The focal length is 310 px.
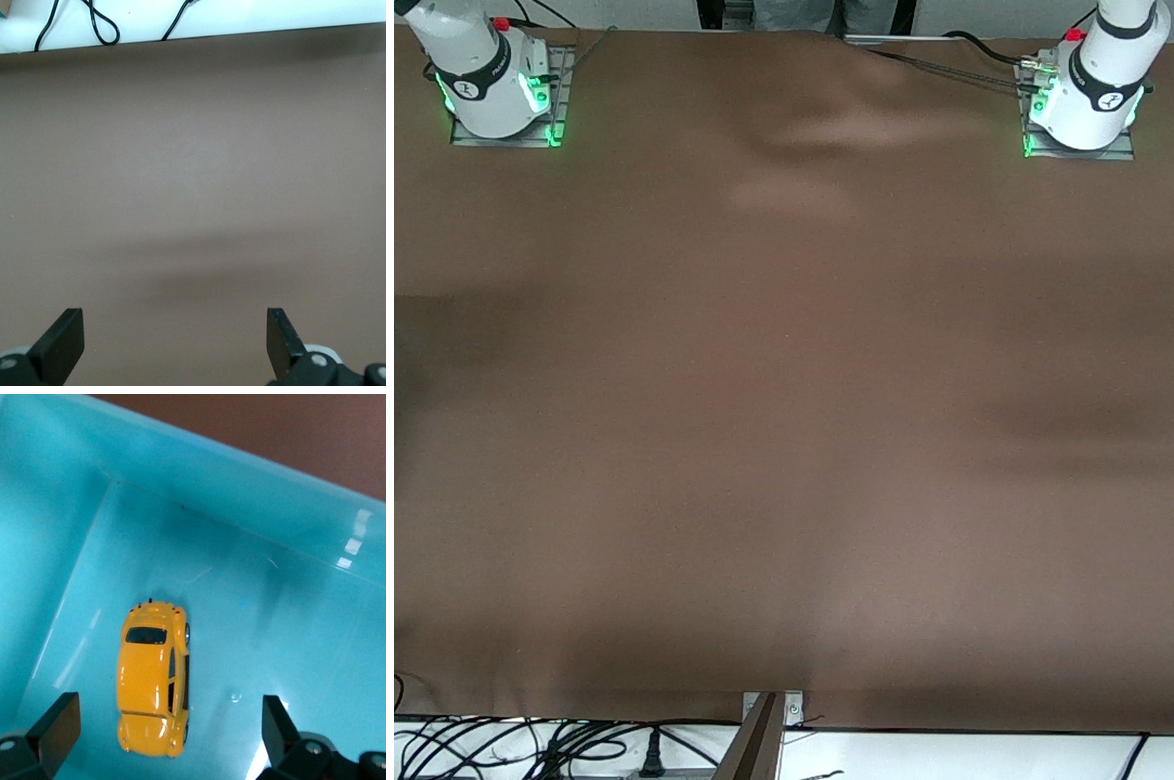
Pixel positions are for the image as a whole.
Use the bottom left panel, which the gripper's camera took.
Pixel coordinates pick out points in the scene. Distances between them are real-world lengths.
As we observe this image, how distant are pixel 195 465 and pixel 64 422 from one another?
77 millimetres

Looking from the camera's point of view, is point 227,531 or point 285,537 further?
point 227,531

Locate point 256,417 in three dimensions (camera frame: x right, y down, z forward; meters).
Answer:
(0.044, -0.118, 0.215)

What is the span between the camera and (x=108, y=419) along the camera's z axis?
0.493 ft

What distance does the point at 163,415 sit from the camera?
22.8cm

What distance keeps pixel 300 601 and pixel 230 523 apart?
0.236 feet

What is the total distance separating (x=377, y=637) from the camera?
0.200 m

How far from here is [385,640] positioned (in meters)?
0.199

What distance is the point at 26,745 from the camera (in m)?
0.107

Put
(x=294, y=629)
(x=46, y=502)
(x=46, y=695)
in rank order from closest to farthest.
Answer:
(x=46, y=502) < (x=294, y=629) < (x=46, y=695)

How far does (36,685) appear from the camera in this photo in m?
0.246

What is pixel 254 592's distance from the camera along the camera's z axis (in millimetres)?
216

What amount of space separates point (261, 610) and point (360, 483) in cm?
10.6

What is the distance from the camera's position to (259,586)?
8.47 inches

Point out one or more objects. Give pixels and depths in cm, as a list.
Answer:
- bin floor (314, 636): 20.8 cm
- yellow beetle car (153, 677): 19.4 cm

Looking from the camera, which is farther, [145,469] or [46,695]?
[46,695]

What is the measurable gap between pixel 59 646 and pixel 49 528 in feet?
0.313

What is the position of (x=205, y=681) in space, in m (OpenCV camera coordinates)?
(0.009, 0.068, 0.222)
